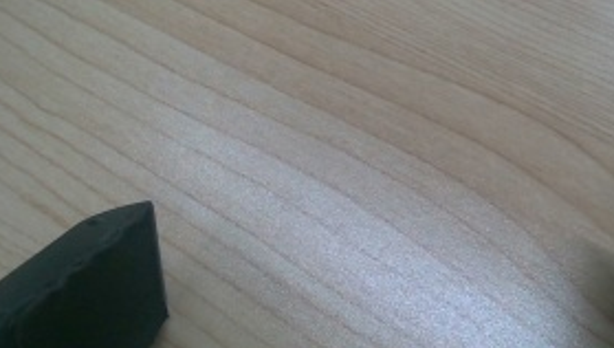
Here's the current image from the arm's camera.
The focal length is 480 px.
Looking at this photo, what's the depth of the spot at (476, 221)?
Answer: Approx. 10.1 cm
What's the distance to the spot at (593, 327) from the camera position?
Answer: Approx. 8.8 cm
depth from camera for the spot at (163, 117)
Answer: Approx. 12.1 cm
Estimate how far from the lens the spot at (452, 164) is.
Answer: Approx. 10.8 cm
Depth to the spot at (137, 93), please.
Answer: Approx. 12.6 cm
What is the distance between the camera and the spot at (14, 144)?
Answer: Approx. 12.2 cm
what depth is the spot at (5, 144) at
Answer: Approx. 12.2 cm
If I drew a straight line from the spot at (593, 327) to the spot at (14, 144), how long would it be?
Answer: Approx. 13.6 cm
